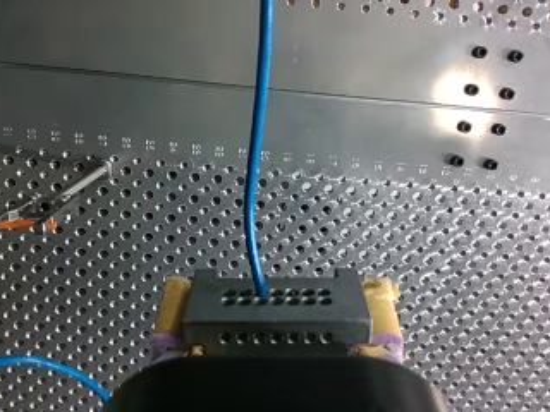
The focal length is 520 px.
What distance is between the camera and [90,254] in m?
0.474

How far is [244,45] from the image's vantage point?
426mm

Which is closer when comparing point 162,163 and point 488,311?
point 162,163

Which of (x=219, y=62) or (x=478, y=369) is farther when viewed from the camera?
(x=478, y=369)

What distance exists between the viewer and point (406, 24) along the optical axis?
0.424 metres

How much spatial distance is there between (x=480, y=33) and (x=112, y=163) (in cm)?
32.6

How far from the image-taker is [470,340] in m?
0.506

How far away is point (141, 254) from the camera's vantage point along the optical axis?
1.560ft

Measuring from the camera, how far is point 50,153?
448 mm

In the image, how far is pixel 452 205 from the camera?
0.467 meters

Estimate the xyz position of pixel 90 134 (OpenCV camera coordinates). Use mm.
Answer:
(-158, -61, 444)

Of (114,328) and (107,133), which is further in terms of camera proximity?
(114,328)

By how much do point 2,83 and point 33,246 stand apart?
0.144 m

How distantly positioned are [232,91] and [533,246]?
0.307 m

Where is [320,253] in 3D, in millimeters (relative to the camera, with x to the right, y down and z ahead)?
(43, 44, 482)

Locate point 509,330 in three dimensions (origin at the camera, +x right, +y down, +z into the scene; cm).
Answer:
(22.8, 12.1, 50.3)

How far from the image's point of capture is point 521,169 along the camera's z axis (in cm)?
45.8

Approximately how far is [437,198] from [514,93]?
0.348ft

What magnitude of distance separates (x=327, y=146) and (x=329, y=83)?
0.053m

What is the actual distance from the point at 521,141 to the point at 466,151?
0.155 feet

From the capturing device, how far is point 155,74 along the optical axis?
1.416 feet
